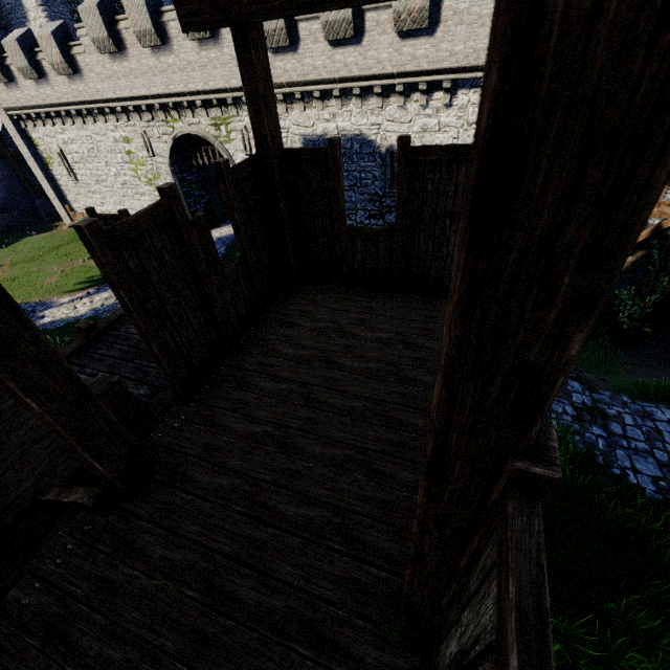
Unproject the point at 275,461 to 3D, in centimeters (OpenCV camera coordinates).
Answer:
(-60, 127, 337)

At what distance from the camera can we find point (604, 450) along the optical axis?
620cm

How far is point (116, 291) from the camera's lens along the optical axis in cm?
307

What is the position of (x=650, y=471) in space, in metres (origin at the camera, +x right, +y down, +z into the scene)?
(5.54, 2.40, 5.88)

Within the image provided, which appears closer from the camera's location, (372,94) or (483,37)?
(483,37)

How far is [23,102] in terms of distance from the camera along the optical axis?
72.8 feet

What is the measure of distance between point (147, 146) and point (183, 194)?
10.9 feet

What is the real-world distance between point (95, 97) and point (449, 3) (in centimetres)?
2020

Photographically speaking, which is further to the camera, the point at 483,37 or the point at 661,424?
the point at 483,37

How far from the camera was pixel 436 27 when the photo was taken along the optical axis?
13.1m

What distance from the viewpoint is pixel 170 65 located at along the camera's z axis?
1741 cm

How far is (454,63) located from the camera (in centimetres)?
1352

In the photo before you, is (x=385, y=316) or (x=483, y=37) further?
(x=483, y=37)

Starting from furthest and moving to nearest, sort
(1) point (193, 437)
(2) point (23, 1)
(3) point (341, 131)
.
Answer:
(2) point (23, 1) → (3) point (341, 131) → (1) point (193, 437)

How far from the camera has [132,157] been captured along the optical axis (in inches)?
888

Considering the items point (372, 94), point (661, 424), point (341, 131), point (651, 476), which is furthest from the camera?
point (341, 131)

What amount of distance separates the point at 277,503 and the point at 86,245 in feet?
9.08

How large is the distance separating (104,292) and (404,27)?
19615 millimetres

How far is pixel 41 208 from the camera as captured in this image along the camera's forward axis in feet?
98.2

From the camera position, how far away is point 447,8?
12.6 m

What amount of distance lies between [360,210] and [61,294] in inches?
711

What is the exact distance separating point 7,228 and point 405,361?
38.9 m

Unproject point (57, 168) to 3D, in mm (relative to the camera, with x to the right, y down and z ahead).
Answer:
(-21248, -12765, 25609)
